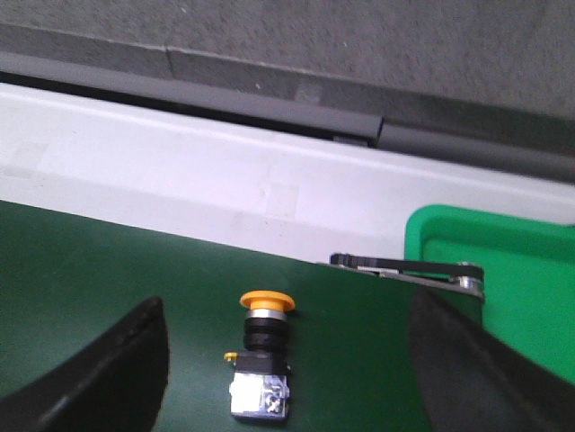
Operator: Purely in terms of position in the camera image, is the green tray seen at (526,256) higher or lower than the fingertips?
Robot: higher
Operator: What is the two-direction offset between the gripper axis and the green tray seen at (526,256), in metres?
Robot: right: 0.221 m, down: 0.121 m
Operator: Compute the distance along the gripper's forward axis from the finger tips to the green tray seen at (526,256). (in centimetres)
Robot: ~27.8 cm
